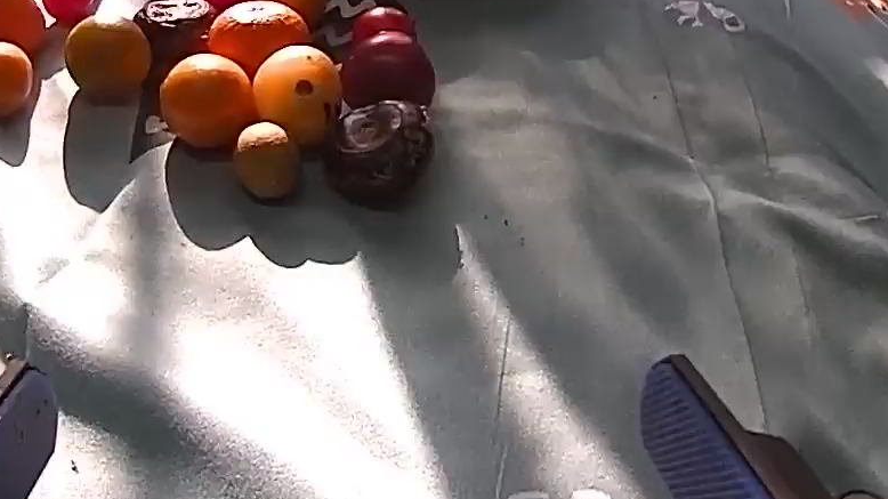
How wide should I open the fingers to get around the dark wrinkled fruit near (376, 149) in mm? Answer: 40 millimeters.
